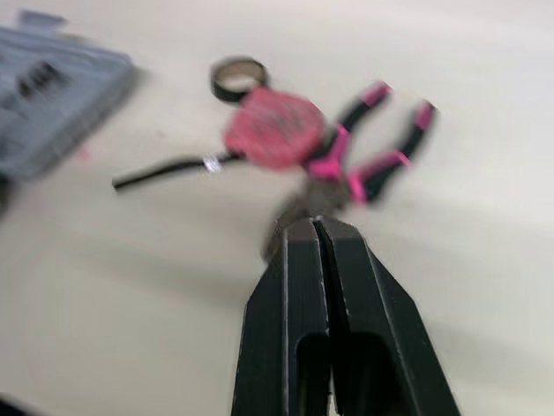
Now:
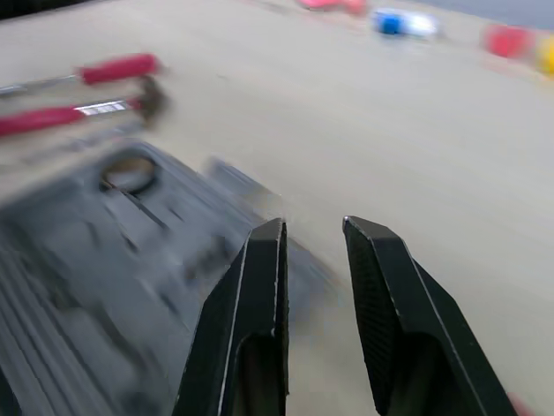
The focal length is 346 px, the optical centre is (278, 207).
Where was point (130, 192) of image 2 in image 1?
out of view
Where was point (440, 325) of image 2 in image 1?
on the gripper
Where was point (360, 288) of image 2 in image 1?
on the gripper
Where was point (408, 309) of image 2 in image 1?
on the gripper
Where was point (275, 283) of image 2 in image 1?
on the gripper
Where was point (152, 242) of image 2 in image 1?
out of view
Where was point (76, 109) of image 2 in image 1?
out of view
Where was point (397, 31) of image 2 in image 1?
out of view
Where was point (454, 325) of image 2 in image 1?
on the gripper
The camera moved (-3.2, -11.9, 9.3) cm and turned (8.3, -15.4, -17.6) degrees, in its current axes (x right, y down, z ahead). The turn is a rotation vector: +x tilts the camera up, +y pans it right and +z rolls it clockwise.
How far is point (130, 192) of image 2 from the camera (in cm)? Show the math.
In image 1: out of view, so can't triangulate
Depth ~ 25.3 cm
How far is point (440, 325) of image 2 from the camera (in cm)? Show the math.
In image 1: it moves with the camera, so can't triangulate
Depth ~ 6.0 cm
